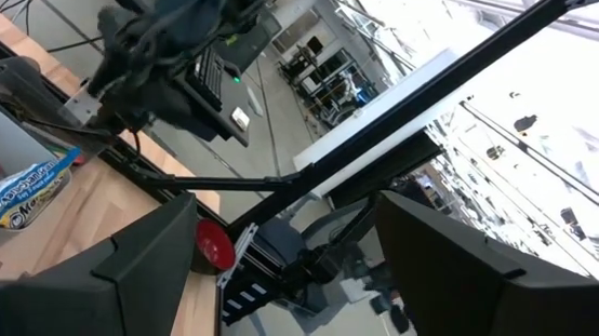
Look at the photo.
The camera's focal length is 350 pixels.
how far left or right do the fingers have to go to be in line with the printed food packet @ (9, 202)
10.8 inches to the left.
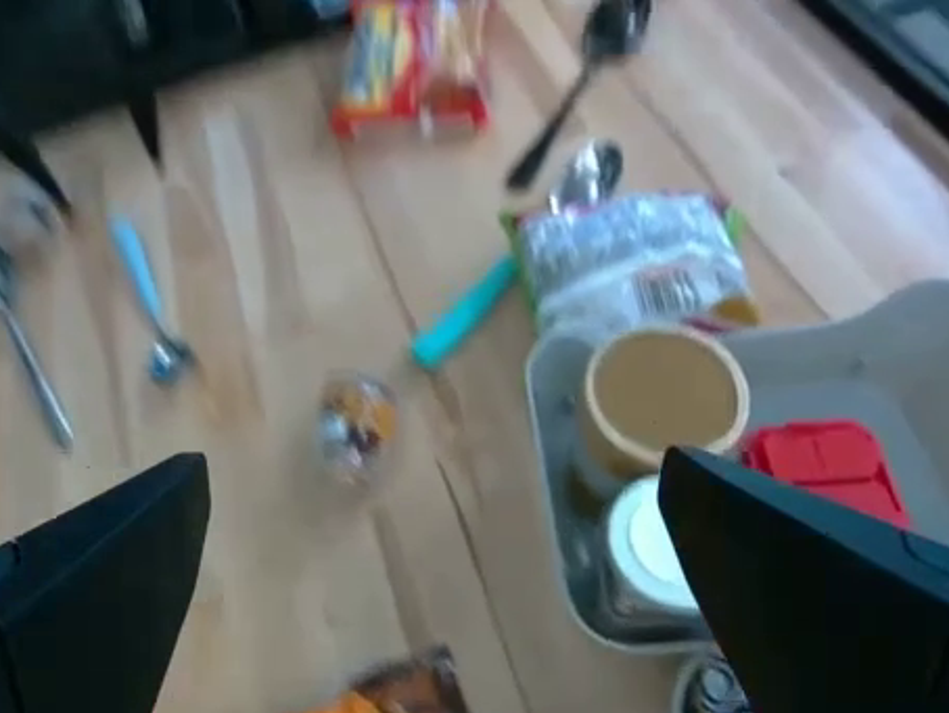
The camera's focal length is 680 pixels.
how far left or right do the fingers have to go to be in line with the tray @ (889, 366)
9.3 inches to the right.
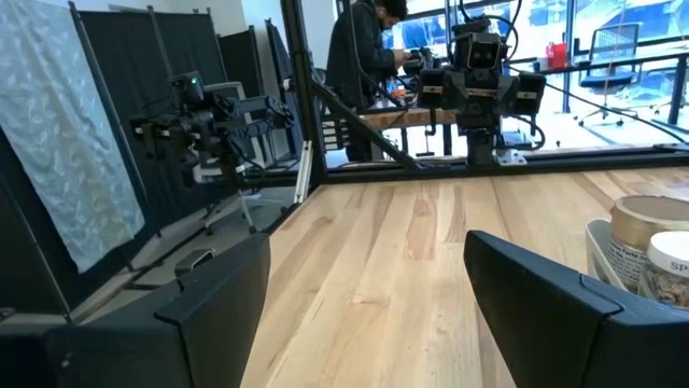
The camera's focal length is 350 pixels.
how far left or right do the fingers have to go to be in line with the jar @ (663, 283)
7.6 inches to the right.
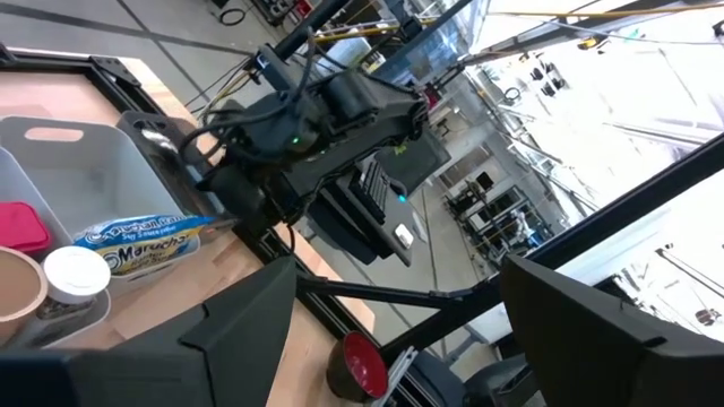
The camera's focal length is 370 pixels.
how far left or right do the fingers have to go to be in line with the red lid @ (24, 232)
11.2 inches to the left.
